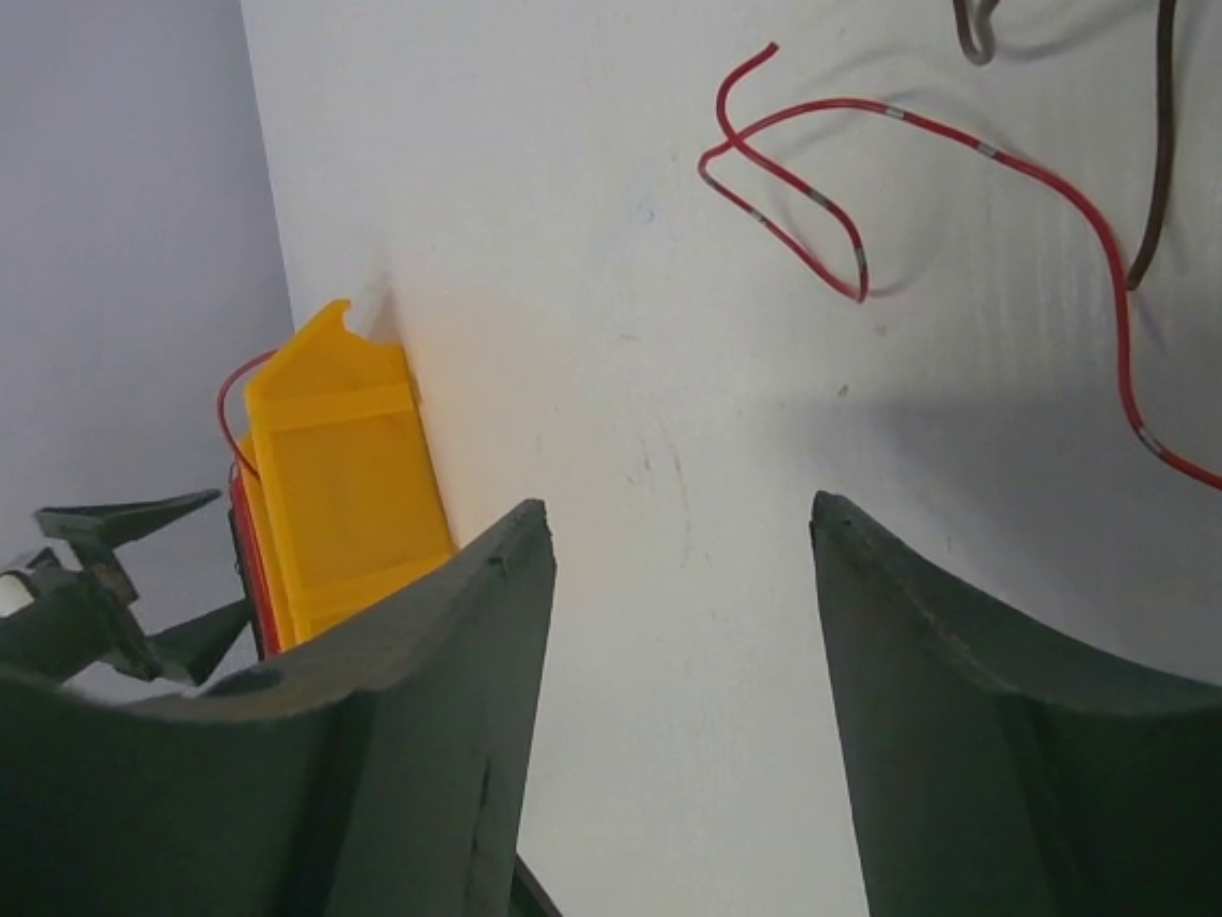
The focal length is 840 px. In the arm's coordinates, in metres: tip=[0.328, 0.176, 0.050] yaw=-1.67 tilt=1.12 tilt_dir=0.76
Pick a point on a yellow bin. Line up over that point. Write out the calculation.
Yellow bin: at (347, 509)
Where the gripper would land: (849, 473)
Offset right in the image ≈ -0.292 m
Offset up in the image ≈ -0.091 m
Image right, in the arm's axes = (cos(yaw), sin(yaw)) = (cos(-1.67), sin(-1.67)) = (-0.099, -0.995)
Image up, in the arm's axes = (-sin(yaw), cos(yaw)) = (0.995, -0.099)
Move = offset right × image right + offset up × image up = -0.292 × (-0.099, -0.995) + (-0.091) × (0.995, -0.099) = (-0.062, 0.300) m
Goal = tip + move = (0.328, 0.176) + (-0.062, 0.300) = (0.266, 0.476) m
Length of the move = √((-0.062)² + 0.300²) = 0.306 m
Lined up already (within 0.02 m)? 0.306 ≥ 0.02, so no
